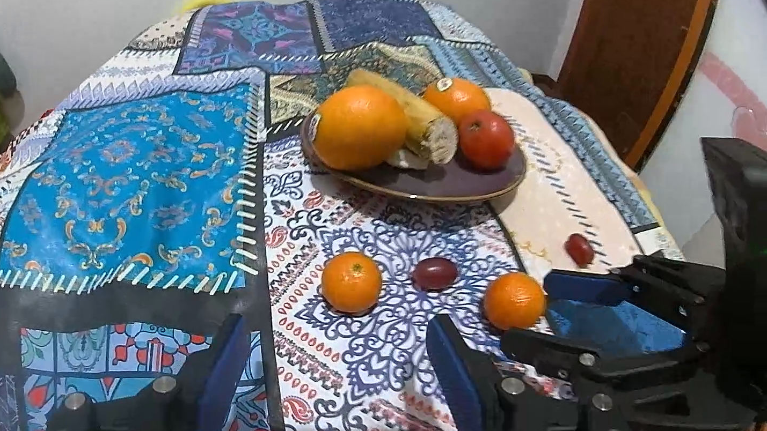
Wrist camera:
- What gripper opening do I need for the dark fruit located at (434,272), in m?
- 0.020 m
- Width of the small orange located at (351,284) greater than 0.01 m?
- yes
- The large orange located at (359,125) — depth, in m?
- 0.184 m
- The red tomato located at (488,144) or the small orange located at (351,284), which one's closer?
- the small orange
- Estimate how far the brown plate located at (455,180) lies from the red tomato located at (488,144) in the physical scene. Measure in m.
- 0.038 m
